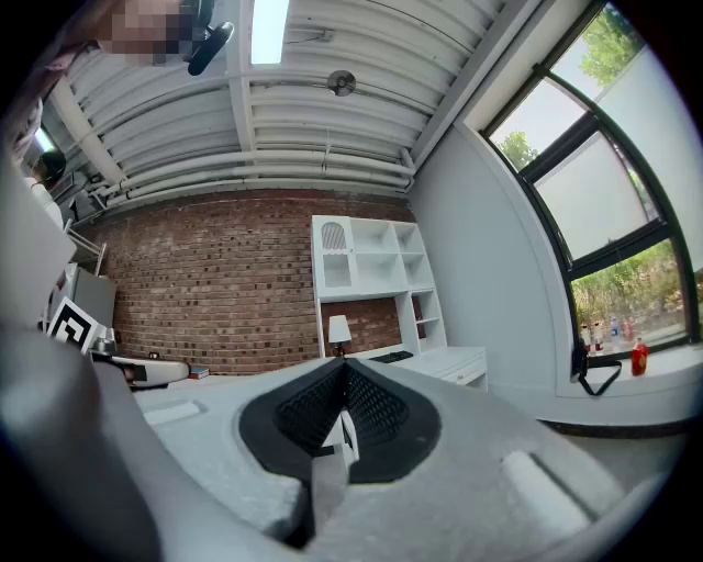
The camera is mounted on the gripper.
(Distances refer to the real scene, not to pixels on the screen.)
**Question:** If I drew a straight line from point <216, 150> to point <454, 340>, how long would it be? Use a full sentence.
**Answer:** The direct distance between point <216, 150> and point <454, 340> works out to 10.2 ft.

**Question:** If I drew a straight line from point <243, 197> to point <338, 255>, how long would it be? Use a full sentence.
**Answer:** The direct distance between point <243, 197> and point <338, 255> works out to 4.3 ft.

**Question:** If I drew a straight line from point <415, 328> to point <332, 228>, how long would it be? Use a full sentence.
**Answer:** The direct distance between point <415, 328> and point <332, 228> works out to 3.3 ft.

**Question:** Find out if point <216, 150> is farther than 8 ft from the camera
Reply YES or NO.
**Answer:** NO.

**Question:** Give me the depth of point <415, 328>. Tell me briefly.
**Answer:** Point <415, 328> has a depth from the camera of 3.8 ft.

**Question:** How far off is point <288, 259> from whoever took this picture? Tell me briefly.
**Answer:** Measured from the camera, point <288, 259> is 4.7 ft away.

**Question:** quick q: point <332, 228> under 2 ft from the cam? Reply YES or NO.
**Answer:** NO.

